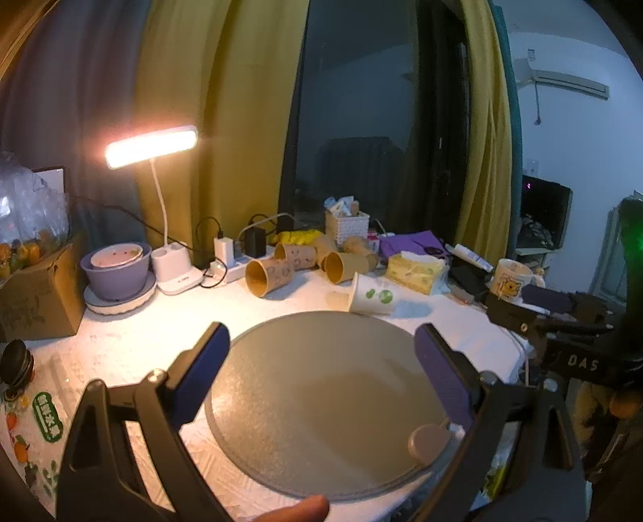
Q1. Give me the range from the camera to the spot at (271, 108). Tell me briefly.
A1. Approximately 43.4 cm.

Q2. depth from camera for the spot at (213, 170)
Tell me briefly.
A2. I'd say 45.6 cm.

Q3. depth check: the spot at (166, 81) beyond the spot at (147, 433)? (Y/N)
A3. Y.

Q4. the camera and the round grey mat at (321, 401) less than 20 cm apart? (Y/N)
A4. N.

Q5. Can you tell me which is farther away, the spot at (261, 96) or the spot at (527, 229)? Tell me briefly.
A5. Probably the spot at (527, 229).

